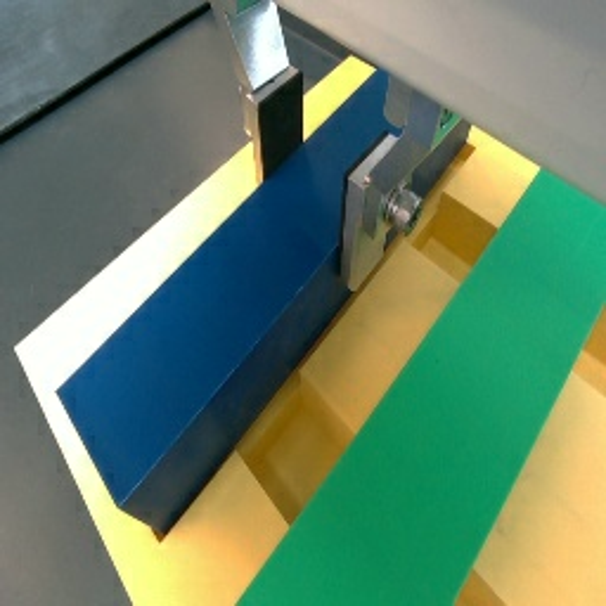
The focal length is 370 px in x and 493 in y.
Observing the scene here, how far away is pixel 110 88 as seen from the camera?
34.4cm

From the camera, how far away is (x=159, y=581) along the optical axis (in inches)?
4.58

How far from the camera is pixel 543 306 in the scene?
0.390 feet

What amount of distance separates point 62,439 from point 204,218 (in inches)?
3.75

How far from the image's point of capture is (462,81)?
65 millimetres

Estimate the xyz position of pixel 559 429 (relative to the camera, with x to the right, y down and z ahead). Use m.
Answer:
(0.092, 0.033, 0.127)

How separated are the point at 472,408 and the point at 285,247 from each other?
0.249 feet

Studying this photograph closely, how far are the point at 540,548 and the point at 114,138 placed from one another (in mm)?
342

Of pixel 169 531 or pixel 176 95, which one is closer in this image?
pixel 169 531

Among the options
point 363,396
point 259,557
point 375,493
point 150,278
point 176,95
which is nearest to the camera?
point 375,493

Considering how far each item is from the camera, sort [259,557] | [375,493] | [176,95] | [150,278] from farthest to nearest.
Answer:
[176,95] → [150,278] → [259,557] → [375,493]

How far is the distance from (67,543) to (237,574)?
109mm

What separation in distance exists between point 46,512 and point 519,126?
22.3 cm

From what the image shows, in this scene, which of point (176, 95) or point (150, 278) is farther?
point (176, 95)

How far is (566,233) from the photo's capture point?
13.2 cm

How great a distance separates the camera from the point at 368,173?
0.118 metres

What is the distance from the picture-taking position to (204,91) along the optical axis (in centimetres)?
33.1

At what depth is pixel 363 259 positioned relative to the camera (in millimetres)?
139

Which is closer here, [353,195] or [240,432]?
[353,195]

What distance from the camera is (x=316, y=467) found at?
6.00 inches

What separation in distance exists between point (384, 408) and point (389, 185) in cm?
5.4

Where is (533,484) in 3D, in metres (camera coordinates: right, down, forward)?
(0.078, 0.045, 0.120)

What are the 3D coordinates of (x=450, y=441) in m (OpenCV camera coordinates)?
(0.043, 0.029, 0.101)
